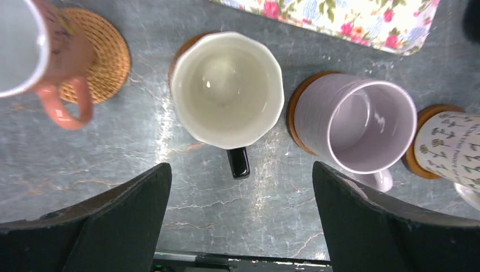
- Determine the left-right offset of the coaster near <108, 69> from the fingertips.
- left 14.5cm
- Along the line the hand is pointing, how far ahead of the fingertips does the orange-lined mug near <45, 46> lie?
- 6.9cm
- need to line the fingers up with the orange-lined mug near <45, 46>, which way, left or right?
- left
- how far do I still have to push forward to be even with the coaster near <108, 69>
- 14.7cm
